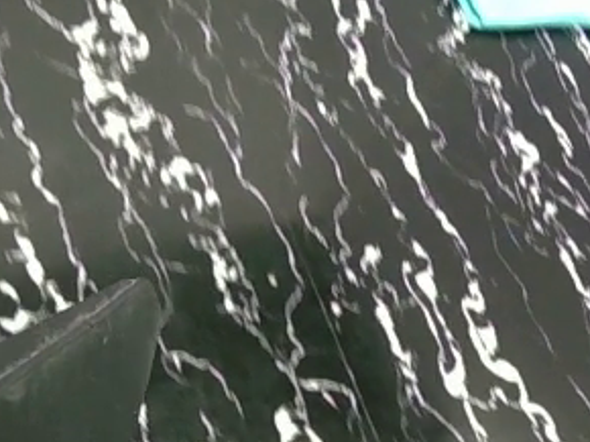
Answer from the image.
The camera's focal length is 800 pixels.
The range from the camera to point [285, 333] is 21.3 in.
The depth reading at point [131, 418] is 5.7 in.
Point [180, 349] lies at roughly 20.2 in from the camera.
